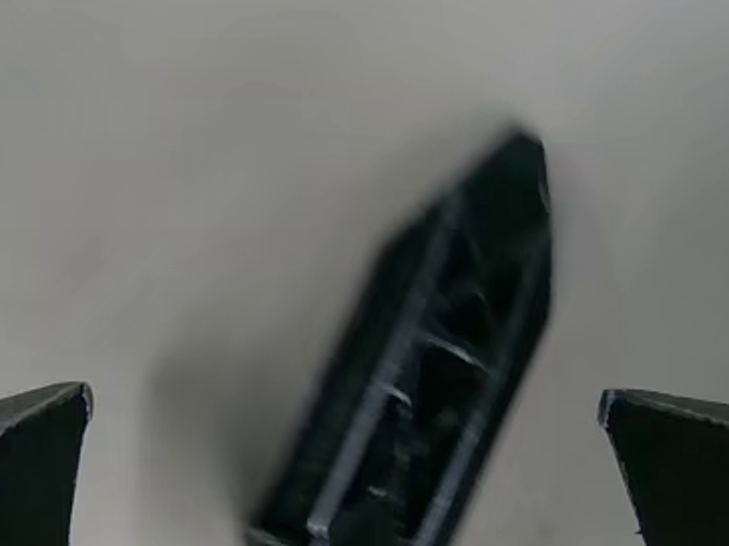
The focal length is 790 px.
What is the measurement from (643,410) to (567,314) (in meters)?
0.025

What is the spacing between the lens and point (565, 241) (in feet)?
0.388

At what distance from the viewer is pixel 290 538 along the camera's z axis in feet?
0.342

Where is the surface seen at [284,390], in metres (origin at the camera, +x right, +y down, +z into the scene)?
(-0.012, 0.017, 0.113)

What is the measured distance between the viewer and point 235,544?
109 mm

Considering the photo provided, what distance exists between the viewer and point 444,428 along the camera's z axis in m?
0.110

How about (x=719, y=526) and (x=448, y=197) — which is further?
(x=448, y=197)

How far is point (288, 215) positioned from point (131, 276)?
25 mm

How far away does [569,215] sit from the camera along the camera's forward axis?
119 millimetres

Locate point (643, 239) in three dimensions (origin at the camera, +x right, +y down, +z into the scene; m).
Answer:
(0.041, -0.005, 0.119)

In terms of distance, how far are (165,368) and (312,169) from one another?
0.037m

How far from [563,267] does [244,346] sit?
0.048 meters

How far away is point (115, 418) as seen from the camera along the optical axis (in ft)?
0.363

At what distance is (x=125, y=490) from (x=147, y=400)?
0.013 m

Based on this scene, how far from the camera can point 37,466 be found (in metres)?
0.079

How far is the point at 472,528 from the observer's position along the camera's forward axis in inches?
4.30

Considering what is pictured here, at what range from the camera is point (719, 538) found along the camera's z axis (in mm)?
79

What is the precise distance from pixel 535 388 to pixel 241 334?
0.043 metres

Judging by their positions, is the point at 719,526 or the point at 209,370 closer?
the point at 719,526

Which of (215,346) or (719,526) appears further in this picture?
(215,346)

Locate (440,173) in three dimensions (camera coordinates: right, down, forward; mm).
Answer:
(11, -14, 118)
